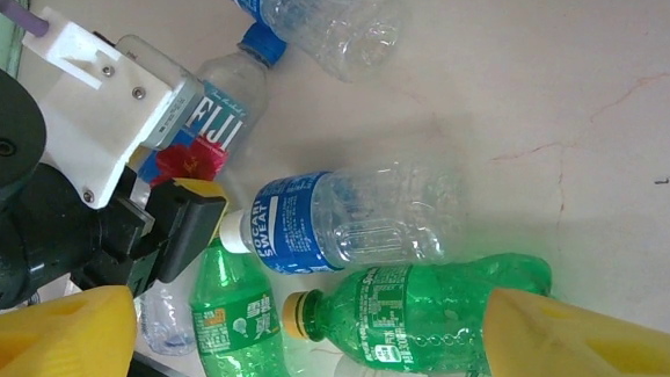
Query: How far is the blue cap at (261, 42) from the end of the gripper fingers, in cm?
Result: Something like 25.5 cm.
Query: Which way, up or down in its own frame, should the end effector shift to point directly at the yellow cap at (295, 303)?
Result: The gripper should go down.
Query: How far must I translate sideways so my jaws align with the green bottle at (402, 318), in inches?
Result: 1.9 in right, roughly.
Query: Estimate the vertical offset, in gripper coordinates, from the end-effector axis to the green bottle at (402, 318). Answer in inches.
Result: You'd move 4.5 in down.
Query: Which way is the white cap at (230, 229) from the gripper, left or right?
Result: Should be left.
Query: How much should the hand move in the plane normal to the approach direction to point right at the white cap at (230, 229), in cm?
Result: It's 5.4 cm left and 11.9 cm down.
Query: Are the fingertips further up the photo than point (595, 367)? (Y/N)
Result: Y.
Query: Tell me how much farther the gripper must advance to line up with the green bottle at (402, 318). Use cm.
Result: 10.3 cm.
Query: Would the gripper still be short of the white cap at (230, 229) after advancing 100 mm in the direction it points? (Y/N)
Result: Y.
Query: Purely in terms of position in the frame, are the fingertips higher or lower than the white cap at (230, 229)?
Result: In the frame, the fingertips appear lower than the white cap at (230, 229).
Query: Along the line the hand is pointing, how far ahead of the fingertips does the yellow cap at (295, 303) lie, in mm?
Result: Approx. 149 mm.
